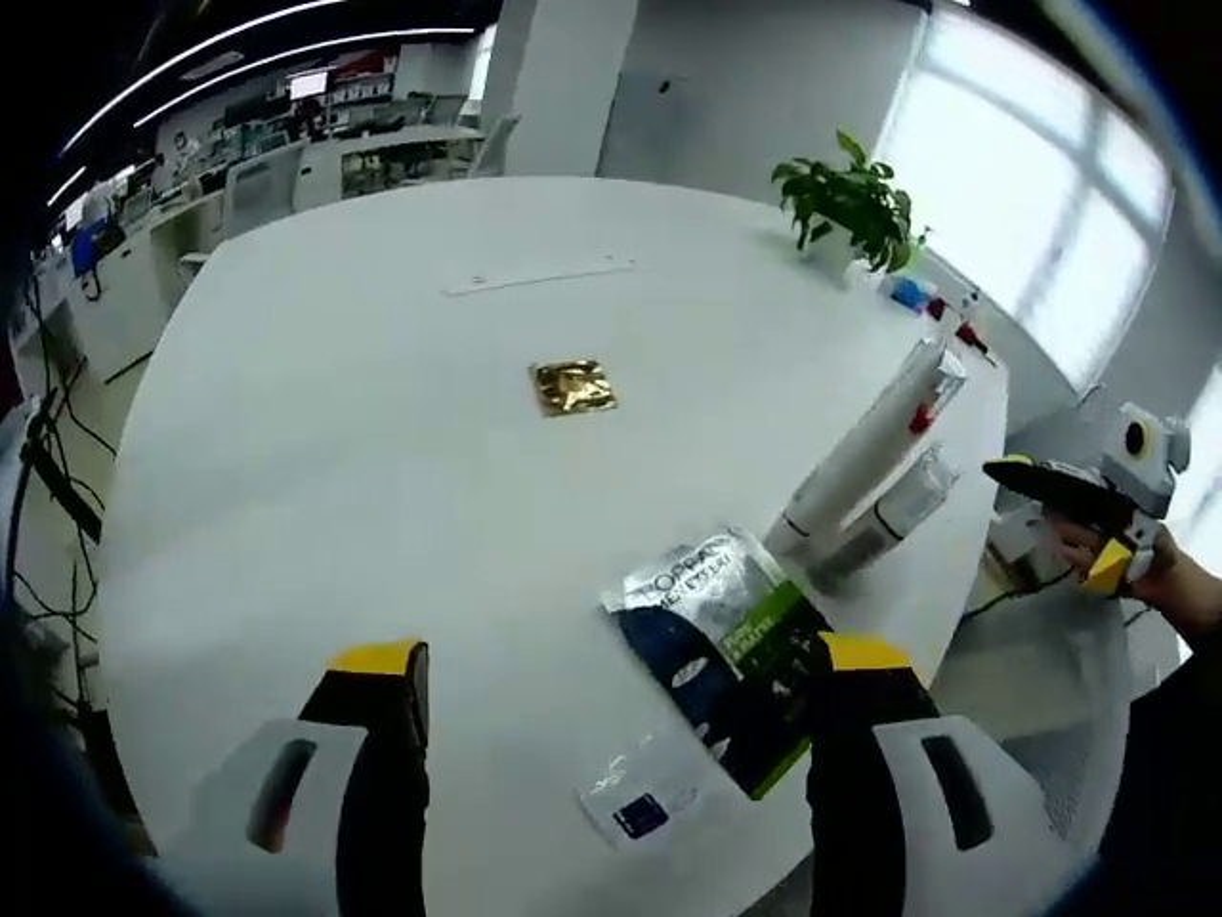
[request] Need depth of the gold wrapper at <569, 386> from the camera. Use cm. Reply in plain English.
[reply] From the lens, the gold wrapper at <569, 386> is about 33.4 cm away.
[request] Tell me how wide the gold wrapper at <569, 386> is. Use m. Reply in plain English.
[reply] To grasp the gold wrapper at <569, 386>, the gripper must open about 0.061 m.
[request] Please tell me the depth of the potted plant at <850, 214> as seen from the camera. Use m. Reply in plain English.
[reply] The potted plant at <850, 214> is at a depth of 0.663 m.
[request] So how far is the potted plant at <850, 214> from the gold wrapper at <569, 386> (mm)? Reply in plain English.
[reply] The estimated distance from the gold wrapper at <569, 386> to the potted plant at <850, 214> is 799 mm.
